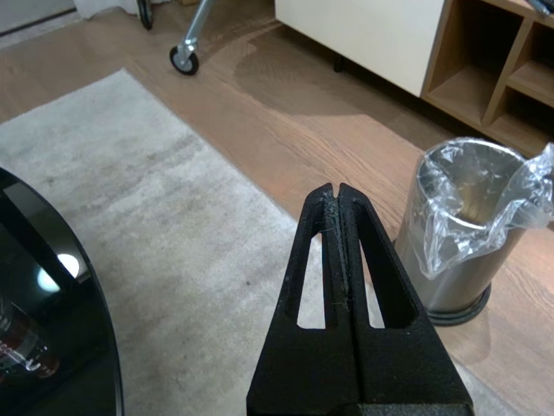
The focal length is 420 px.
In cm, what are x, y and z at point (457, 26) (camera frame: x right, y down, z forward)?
(42.4, -42.5, 98.3)

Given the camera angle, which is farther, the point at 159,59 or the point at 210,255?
the point at 159,59

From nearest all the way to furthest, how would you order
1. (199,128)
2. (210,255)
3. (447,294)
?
(447,294), (210,255), (199,128)

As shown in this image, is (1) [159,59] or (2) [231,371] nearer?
(2) [231,371]

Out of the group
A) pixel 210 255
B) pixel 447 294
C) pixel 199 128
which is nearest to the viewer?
pixel 447 294

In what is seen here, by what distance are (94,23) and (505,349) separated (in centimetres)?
181.8

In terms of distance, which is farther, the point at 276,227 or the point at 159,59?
the point at 159,59

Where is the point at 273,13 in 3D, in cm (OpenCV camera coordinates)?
(-1.7, -77.4, 171.9)

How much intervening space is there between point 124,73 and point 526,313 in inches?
54.72

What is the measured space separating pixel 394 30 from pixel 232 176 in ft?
1.845

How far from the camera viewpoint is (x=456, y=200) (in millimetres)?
647

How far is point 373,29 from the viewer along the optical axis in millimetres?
1136

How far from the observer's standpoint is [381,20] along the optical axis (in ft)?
3.604

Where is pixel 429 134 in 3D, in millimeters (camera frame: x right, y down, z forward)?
(443, -212, 1212)

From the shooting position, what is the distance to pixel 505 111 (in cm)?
102.9

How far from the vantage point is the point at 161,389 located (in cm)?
77.3

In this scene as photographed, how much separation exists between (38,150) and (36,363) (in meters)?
1.025

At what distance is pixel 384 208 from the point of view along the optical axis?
3.416 ft

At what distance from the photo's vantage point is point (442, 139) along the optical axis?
1.195 m

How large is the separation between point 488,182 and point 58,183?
1.038 metres

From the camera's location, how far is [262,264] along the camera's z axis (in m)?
0.943

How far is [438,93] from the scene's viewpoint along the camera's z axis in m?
1.099

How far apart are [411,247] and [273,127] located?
661mm
